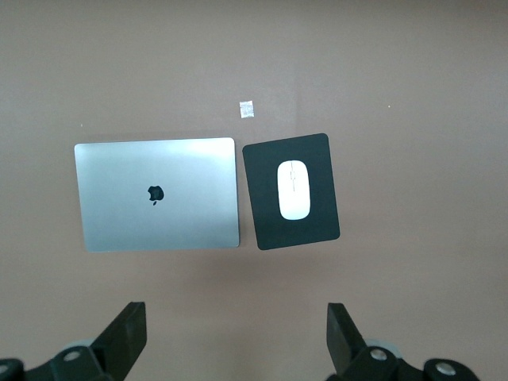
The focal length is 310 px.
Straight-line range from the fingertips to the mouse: 44.2 cm.
